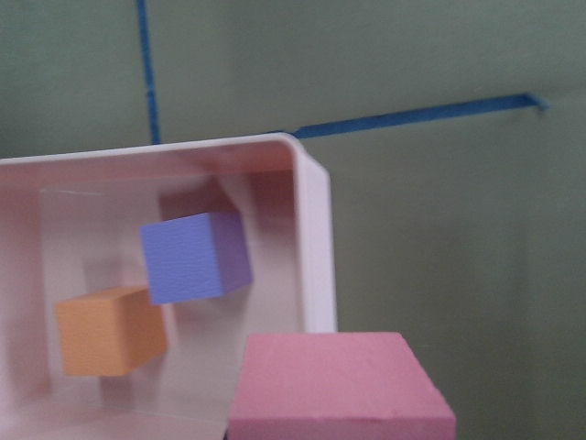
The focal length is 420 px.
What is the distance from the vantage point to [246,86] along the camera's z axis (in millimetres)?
359

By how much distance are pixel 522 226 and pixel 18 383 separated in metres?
0.436

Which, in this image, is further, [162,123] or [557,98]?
[162,123]

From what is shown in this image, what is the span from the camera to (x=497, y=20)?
0.971 ft

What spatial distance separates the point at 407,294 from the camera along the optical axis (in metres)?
0.318

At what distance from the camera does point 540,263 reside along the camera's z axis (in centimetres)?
29.0

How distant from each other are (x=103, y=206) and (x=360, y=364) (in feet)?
1.109

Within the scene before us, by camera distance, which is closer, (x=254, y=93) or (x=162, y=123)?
(x=254, y=93)

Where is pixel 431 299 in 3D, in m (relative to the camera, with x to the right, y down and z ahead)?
(0.102, 0.060, 0.313)

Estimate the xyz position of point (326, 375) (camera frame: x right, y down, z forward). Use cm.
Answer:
(0.8, 4.0, 10.8)

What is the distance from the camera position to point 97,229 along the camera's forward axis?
1.272 ft

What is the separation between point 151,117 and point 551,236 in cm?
34.0

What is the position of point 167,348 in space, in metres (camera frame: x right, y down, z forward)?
(-0.110, 0.113, 0.367)

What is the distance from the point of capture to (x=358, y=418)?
91 mm

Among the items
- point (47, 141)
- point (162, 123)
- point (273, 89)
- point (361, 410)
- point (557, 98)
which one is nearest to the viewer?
point (361, 410)

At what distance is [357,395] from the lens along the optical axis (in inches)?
3.89

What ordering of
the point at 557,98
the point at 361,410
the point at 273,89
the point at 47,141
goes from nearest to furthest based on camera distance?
1. the point at 361,410
2. the point at 557,98
3. the point at 273,89
4. the point at 47,141

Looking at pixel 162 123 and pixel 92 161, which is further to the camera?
pixel 162 123

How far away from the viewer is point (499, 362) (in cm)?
29.9

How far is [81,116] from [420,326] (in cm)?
36.9

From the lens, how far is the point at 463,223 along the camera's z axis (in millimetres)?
305

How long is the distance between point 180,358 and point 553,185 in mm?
320

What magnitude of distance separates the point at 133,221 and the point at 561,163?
0.339 m
